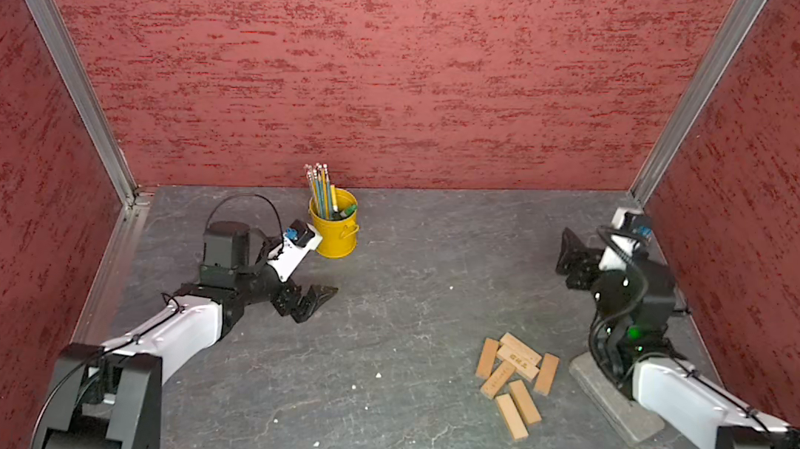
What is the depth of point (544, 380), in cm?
93.5
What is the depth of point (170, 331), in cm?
57.6
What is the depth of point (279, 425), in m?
0.893
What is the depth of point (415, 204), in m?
1.218
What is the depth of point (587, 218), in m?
1.199
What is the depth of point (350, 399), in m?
0.922
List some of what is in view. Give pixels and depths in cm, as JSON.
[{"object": "bundle of coloured pencils", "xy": [326, 199], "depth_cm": 105.3}]
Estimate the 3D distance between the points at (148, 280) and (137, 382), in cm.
64.3
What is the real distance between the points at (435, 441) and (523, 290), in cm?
36.4
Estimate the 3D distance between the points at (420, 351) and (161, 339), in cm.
54.3
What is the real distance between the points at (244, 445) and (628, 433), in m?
0.621
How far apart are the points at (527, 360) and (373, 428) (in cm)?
30.4
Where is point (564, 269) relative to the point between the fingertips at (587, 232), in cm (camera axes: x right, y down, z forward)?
-5.7, 5.6, -5.1
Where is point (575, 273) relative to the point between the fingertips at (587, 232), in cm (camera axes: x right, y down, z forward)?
-4.9, 6.2, -7.5
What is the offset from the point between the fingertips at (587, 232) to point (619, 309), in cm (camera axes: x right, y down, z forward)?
-3.0, 10.3, -17.2
